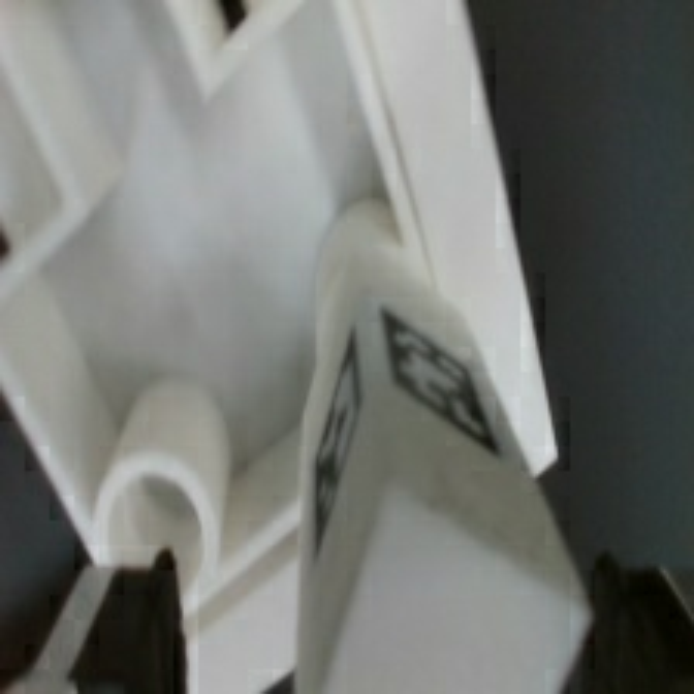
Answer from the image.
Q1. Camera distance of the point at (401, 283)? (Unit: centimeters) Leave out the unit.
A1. 11.7

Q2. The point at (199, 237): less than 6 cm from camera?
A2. no

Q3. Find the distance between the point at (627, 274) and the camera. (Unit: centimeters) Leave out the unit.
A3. 16.4

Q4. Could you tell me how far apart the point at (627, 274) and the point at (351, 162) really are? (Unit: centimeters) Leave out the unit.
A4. 9.5

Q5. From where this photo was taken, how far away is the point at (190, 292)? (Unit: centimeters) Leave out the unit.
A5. 15.3

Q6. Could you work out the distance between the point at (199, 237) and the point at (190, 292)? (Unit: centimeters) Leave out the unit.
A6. 1.1

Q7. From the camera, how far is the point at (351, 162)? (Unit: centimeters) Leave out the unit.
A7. 14.7

